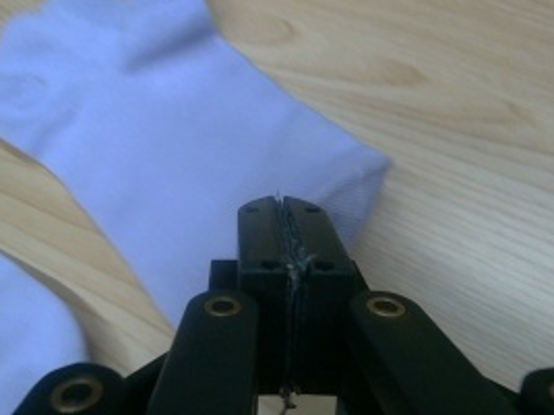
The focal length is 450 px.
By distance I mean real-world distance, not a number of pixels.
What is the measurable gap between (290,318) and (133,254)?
3.37 inches

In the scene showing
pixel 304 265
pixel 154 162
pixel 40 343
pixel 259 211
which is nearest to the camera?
pixel 304 265

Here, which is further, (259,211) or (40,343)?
(40,343)

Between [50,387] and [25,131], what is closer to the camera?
[50,387]

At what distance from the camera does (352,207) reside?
14.4 centimetres

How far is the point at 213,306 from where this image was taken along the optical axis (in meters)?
0.07

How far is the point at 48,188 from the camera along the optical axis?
0.16m

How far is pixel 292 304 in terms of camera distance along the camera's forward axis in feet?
0.26

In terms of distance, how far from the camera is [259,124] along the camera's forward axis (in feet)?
0.53

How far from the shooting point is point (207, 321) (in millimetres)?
68

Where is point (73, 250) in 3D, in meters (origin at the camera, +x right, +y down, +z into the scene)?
(-0.071, 0.015, 0.150)

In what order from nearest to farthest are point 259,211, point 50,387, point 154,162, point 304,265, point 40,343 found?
point 50,387 < point 304,265 < point 259,211 < point 40,343 < point 154,162

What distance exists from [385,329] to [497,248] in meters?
0.09

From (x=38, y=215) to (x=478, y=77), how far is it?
164mm

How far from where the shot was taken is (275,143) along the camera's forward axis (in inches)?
6.17

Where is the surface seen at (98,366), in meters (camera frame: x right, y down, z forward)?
(-0.025, 0.022, 0.060)

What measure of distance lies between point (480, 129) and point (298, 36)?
0.07 metres

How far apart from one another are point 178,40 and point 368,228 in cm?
9.7

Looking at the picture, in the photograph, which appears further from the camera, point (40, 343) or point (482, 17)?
point (482, 17)

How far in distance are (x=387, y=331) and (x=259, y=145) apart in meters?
0.10

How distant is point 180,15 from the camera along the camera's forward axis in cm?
16.3

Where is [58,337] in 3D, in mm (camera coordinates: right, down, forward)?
(-68, 41, 133)

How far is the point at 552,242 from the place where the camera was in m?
0.15
